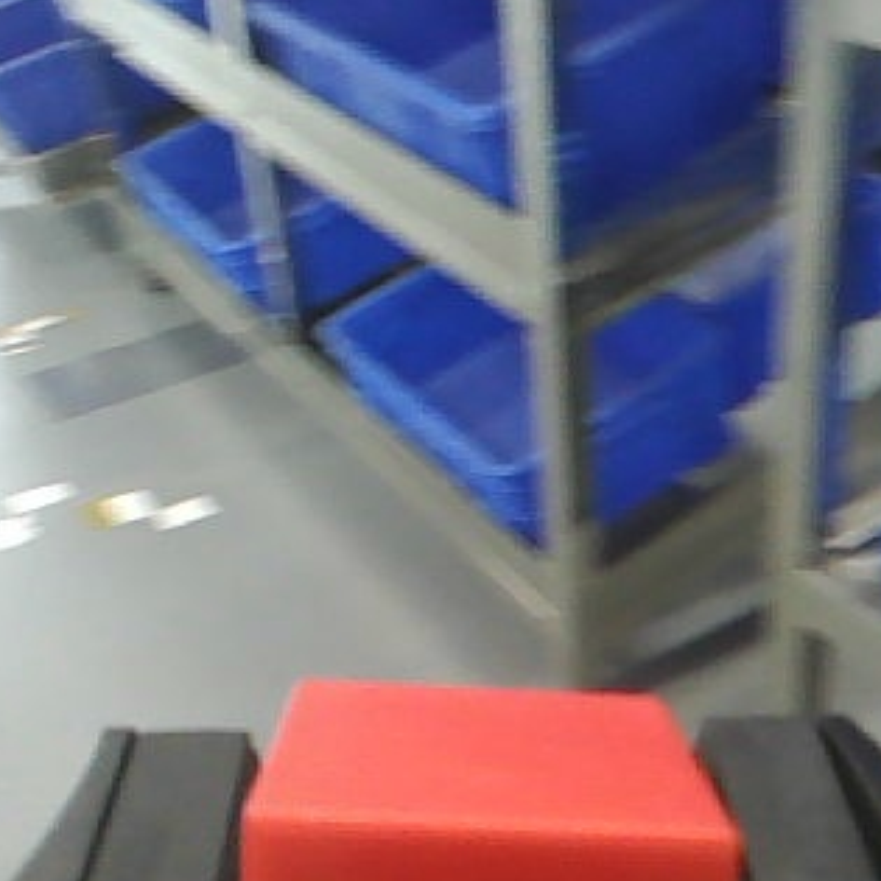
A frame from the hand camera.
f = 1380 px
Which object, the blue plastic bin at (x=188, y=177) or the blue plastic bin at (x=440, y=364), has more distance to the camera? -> the blue plastic bin at (x=188, y=177)
